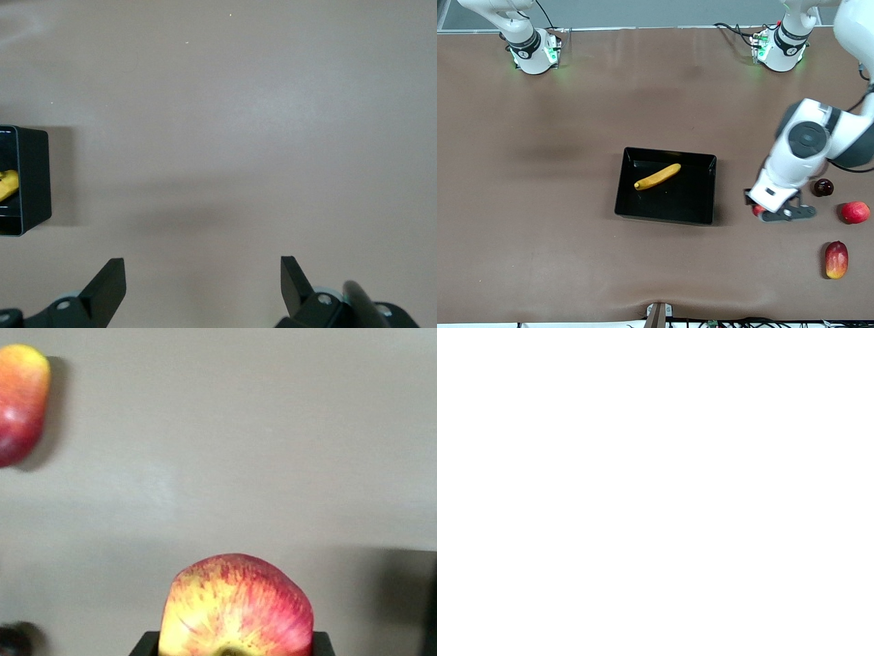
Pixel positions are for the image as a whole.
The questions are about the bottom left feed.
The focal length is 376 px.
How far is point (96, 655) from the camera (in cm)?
38.7
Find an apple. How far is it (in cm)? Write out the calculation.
Pixel: (234, 645)
Opposite edges: (159, 642), (310, 650)
Size in the image = √((310 − 159)² + (650 − 642)²) = 151 px
Real size ≈ 5.8 cm
Distance from the camera = focal length × real size / size in the image = 376 × 5.8 / 151 = 14.4 cm
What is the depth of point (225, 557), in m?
0.161
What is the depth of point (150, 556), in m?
0.377
